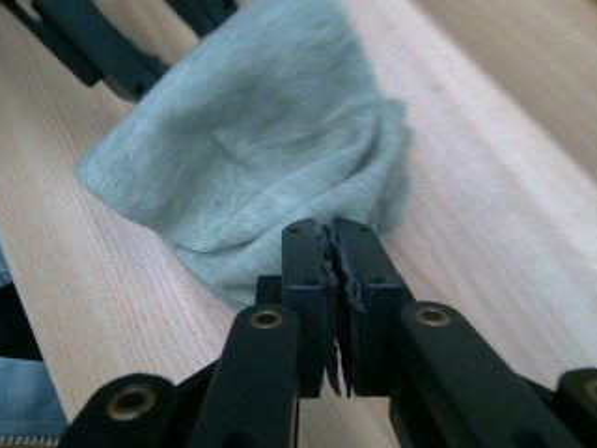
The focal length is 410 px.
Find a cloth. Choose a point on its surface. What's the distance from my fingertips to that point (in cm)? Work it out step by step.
Where the fingertips would meet: pixel (320, 247), depth: about 11.2 cm
Cloth: pixel (258, 144), depth: about 9.9 cm
Ahead = object depth - fingertip depth = 9.9 - 11.2 = -1.3 cm
Right of the fingertips: about -1.6 cm
Down from the fingertips: about -2.6 cm
Distance = sqrt(ahead^2 + right^2 + down^2) = sqrt((-1.3)^2 + (-1.6)^2 + (-2.6)^2) = 3.3 cm
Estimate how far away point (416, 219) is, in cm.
12.5
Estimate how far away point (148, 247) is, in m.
0.137
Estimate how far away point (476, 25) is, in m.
0.139
